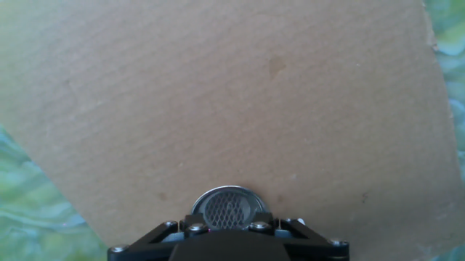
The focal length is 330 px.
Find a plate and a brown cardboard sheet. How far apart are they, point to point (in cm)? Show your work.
Plate: pixel (227, 206), depth ≈ 24.1 cm
Brown cardboard sheet: pixel (217, 101), depth ≈ 22.8 cm
Offset in the image plane ≈ 7.7 cm
Depth offset = 24.1 - 22.8 = 1.3 cm
Straight-line distance = √(offset in the image plane² + depth offset²) = √(7.7² + 1.3²) = 7.8 cm
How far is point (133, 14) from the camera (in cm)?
20.1
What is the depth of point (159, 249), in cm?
11.7
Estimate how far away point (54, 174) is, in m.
0.24
